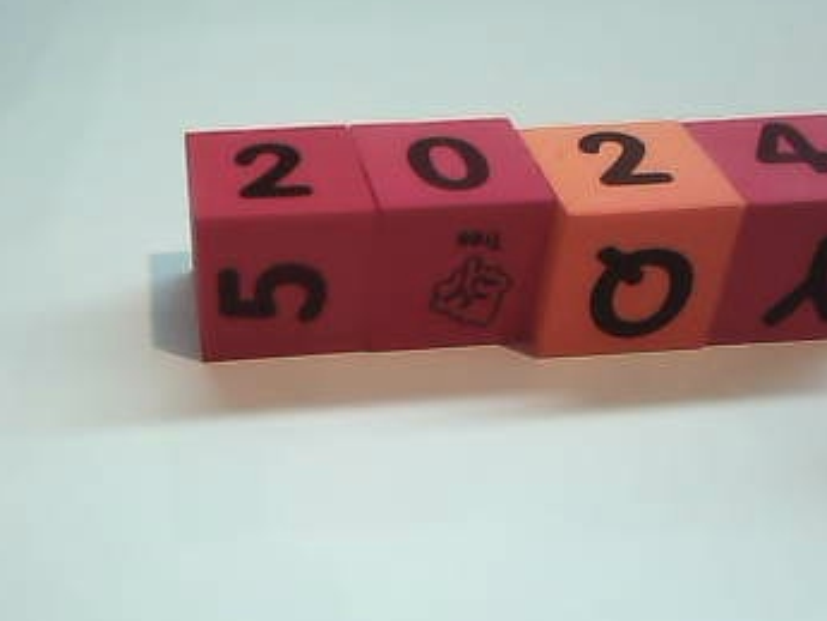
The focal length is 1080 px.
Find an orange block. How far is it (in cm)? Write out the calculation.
Position in the image: (648, 221)
Edges: (633, 125), (641, 348)
Apparent size = sqrt((641 - 633)^2 + (348 - 125)^2) = 223 px
Physical size ≈ 6.8 cm
Distance = focal length * physical size / apparent size = 1080 * 6.8 / 223 = 32.9 cm
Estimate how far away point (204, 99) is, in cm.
46.3
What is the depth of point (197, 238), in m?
0.297
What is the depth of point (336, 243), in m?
0.302
